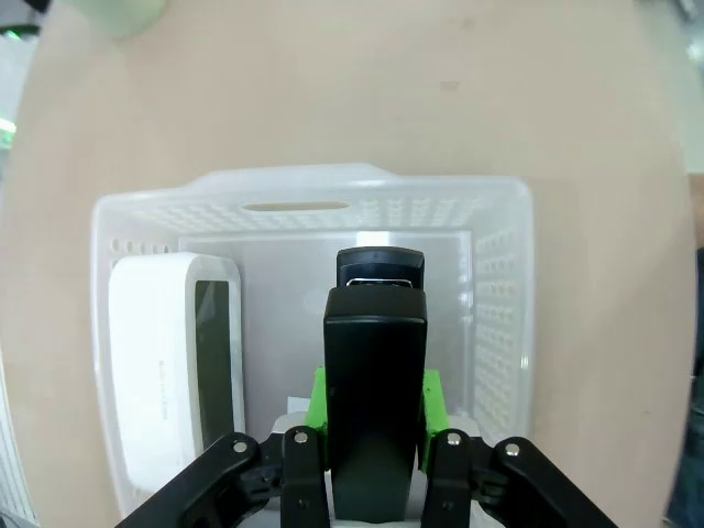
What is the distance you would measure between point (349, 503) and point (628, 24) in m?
0.39

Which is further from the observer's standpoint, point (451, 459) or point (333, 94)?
point (333, 94)

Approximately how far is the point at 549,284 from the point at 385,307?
0.16 metres

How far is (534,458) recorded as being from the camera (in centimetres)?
9.8

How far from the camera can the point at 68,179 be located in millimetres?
268

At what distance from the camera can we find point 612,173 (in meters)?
0.23

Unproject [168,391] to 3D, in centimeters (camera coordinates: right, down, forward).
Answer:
(-8.9, 5.8, 17.3)

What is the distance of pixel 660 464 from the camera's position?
0.689 ft

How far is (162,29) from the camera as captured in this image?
10.47 inches

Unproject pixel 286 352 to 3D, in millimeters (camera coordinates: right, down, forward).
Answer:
(-41, 50, 242)

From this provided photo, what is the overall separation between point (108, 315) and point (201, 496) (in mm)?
139

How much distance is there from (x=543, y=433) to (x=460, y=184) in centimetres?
17.4

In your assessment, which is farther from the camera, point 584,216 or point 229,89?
point 229,89

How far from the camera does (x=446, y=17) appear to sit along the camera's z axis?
0.793ft

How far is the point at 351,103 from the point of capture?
0.806 ft

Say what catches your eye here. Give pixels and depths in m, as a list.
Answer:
- stapler (374, 329): 0.110 m

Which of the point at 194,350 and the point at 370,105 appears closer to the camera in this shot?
the point at 194,350

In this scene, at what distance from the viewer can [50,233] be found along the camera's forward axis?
0.27m
